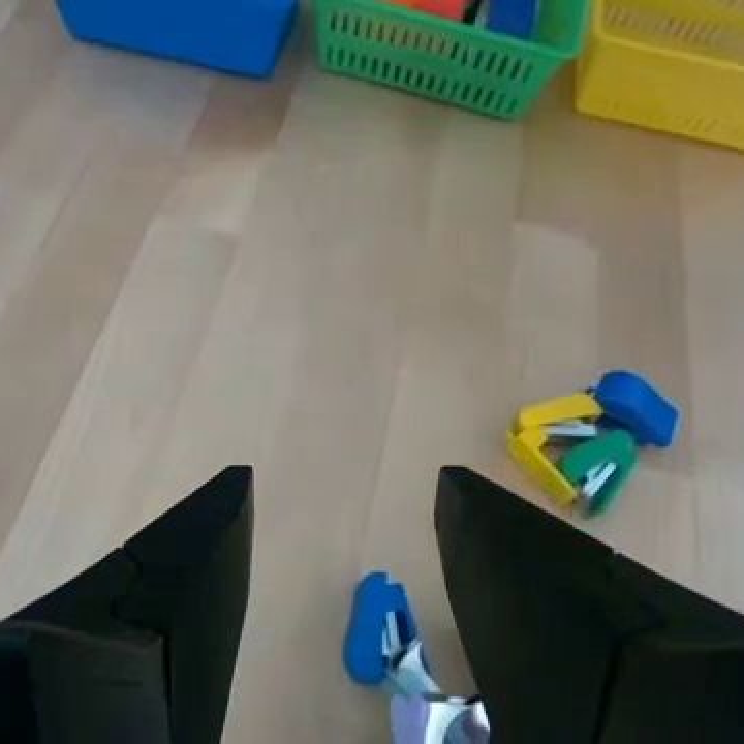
Prompt: Compute the distance along the gripper's forward axis from the finger tips to the yellow basket near (736, 73).
Response: 29.4 cm

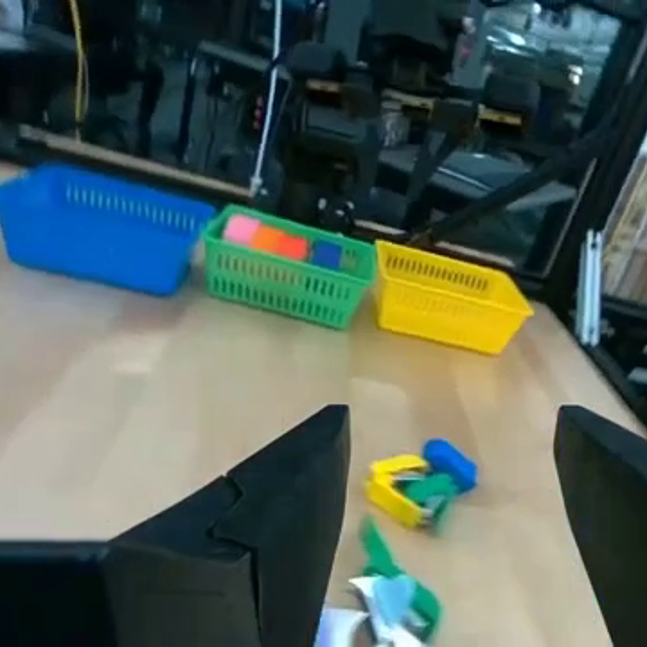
Prompt: Compute the distance along the gripper's forward axis from the finger tips to the green basket near (261, 279).
Response: 39.0 cm

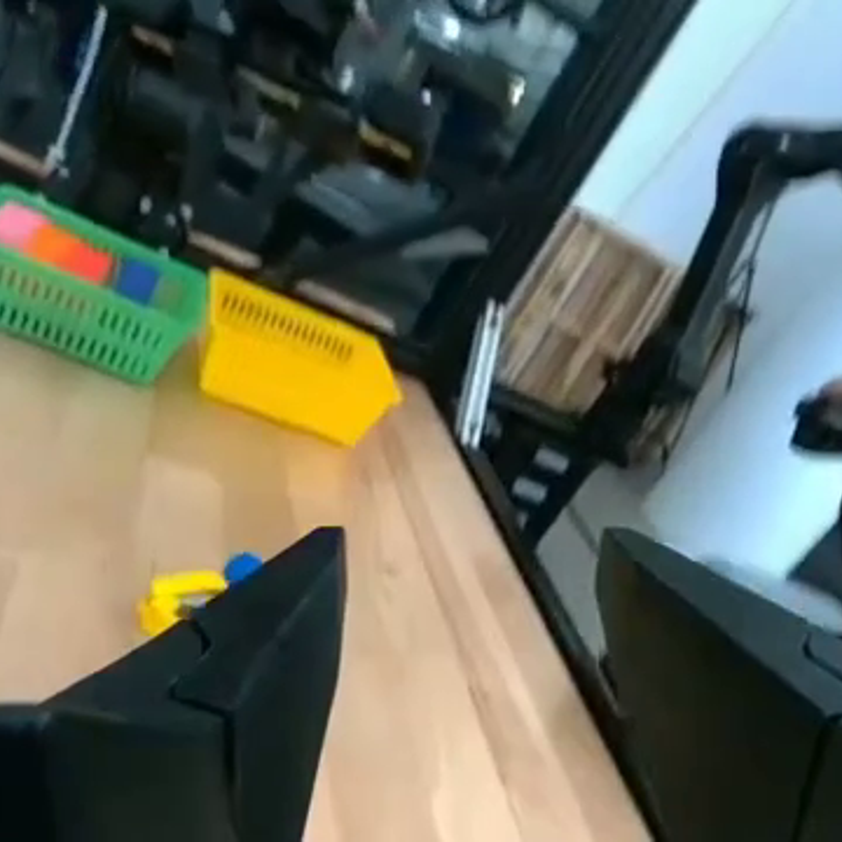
Prompt: Compute the distance along the gripper's forward axis from the finger tips to the yellow basket near (295, 366).
Response: 42.0 cm

